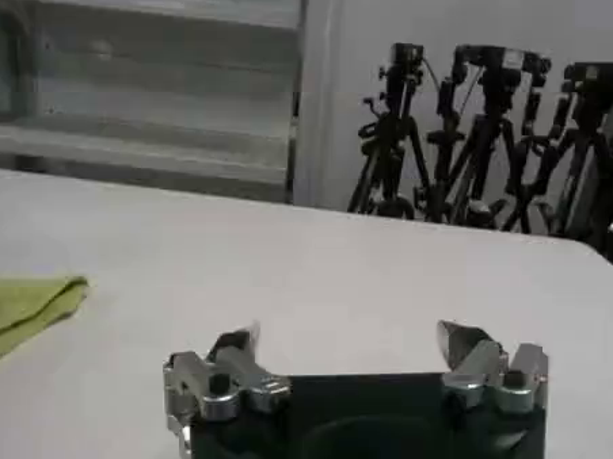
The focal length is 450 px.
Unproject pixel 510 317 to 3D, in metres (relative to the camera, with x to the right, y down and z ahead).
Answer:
(0.197, 0.085, 0.416)

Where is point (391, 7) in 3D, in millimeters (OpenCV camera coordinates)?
(280, -730, 1472)

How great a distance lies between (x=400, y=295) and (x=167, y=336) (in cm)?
22.0

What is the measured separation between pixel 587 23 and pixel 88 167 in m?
1.723

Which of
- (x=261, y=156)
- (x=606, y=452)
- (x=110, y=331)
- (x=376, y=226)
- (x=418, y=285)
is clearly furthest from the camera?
(x=261, y=156)

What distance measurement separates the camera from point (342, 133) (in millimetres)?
1595

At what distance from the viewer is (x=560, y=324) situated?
0.411m

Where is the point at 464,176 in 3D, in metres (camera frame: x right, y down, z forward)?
(0.439, -0.146, 1.219)

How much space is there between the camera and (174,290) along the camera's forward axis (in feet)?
1.378

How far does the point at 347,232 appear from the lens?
59.0 centimetres

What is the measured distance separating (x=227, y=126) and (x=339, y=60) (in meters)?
0.440

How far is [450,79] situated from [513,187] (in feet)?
1.255

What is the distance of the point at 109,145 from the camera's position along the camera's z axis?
1.221m

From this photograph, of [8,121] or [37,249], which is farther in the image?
[8,121]

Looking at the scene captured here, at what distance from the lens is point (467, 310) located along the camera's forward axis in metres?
0.423

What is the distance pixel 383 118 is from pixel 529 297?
31.15 inches

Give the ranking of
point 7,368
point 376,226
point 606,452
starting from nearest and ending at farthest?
point 606,452 < point 7,368 < point 376,226

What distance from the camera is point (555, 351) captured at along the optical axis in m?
0.368

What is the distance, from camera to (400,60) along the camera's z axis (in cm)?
106.7

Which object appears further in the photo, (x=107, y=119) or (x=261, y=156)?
(x=107, y=119)

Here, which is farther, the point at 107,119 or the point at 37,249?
the point at 107,119

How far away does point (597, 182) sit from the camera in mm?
1192

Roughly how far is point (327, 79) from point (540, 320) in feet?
4.194
